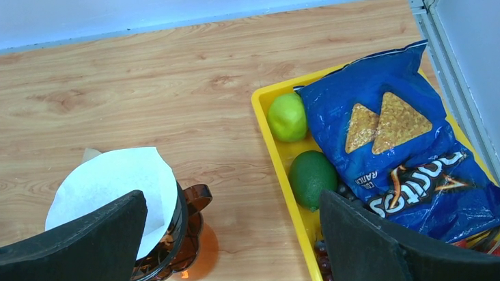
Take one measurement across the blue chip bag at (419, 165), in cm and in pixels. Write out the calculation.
True span ≈ 24.0 cm
Edge pixels: (352, 63), (466, 236)
Span in pixels = √((466 - 352)² + (236 - 63)²) = 207 px
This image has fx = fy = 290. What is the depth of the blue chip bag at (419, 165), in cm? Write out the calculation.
Distance = focal length · true span / span in pixels = 290 · 24.0 / 207 = 33.6 cm
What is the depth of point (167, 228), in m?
0.207
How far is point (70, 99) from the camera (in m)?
0.577
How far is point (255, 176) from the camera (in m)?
0.462
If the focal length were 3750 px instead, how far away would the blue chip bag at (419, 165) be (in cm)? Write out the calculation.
Distance = focal length · true span / span in pixels = 3750 · 24.0 / 207 = 434.8 cm
